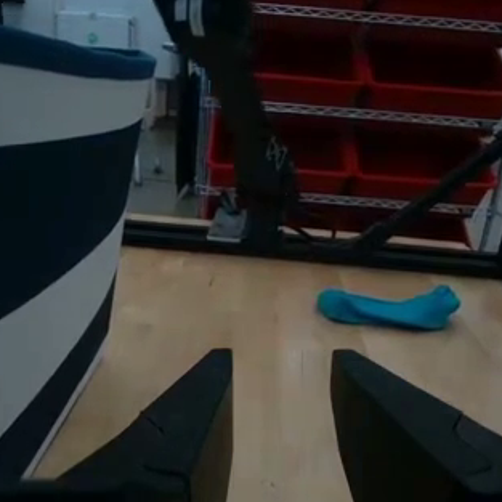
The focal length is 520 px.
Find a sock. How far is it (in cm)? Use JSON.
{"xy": [390, 305], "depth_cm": 59.8}
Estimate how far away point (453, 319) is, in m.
0.604
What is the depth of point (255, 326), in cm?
55.1
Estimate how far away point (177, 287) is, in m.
0.633
